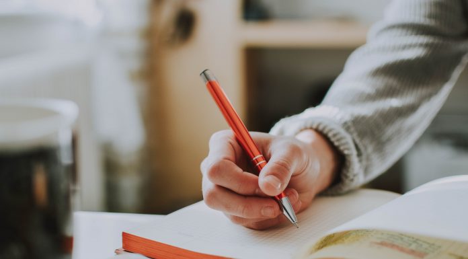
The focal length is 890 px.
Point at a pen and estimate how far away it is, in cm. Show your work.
Pixel: (244, 138)
Endpoints: (204, 70), (298, 227)
Span in pixels = sqrt((298 - 204)^2 + (227 - 70)^2) = 183 px
Physical span ≈ 13.0 cm
Distance from the camera = focal length * physical span / span in pixels = 890 * 13.0 / 183 = 63.2 cm
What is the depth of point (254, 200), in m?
0.604
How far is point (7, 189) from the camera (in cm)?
40.2
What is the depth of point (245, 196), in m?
0.608
